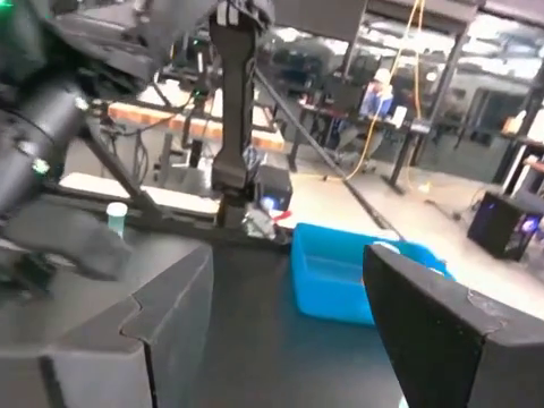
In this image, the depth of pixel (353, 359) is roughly 46.4 cm.
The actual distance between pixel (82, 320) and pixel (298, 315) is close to 27.9 cm.
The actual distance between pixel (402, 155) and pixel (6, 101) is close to 492.9 cm.
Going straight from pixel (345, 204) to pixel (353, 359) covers 332.1 cm.
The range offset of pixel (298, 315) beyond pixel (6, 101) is 30.6 cm.
